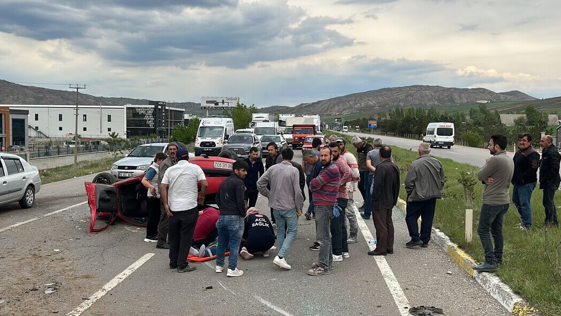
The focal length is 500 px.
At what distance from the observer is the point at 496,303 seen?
19.9 feet

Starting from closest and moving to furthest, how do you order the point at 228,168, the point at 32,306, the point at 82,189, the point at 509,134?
the point at 32,306
the point at 228,168
the point at 82,189
the point at 509,134

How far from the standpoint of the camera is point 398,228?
10826 mm

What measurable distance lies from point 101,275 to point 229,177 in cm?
227

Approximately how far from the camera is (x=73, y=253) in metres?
8.30

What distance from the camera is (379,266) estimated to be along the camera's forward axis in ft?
25.0

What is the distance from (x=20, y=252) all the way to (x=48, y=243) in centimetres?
70

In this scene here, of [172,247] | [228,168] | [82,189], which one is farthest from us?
[82,189]

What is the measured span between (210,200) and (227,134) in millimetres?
26837

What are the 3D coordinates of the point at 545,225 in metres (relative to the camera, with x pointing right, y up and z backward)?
(4.96, -1.27, -9.52)

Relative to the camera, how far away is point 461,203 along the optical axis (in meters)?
12.8

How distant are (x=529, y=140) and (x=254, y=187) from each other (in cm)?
511

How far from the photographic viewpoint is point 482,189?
51.1 ft

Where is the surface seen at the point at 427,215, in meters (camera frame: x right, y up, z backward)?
(2.55, -0.99, -8.73)

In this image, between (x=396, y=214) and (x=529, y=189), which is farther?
(x=396, y=214)

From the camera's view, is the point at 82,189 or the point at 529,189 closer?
the point at 529,189

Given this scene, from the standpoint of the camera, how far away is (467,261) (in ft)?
24.7

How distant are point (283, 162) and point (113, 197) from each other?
4529mm

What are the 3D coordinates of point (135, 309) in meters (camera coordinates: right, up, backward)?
(-1.64, -1.71, -5.60)

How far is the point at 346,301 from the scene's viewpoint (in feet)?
19.5

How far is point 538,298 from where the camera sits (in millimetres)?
5710

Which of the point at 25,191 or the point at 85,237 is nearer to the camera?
the point at 85,237

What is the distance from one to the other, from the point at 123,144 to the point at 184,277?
49.0 meters
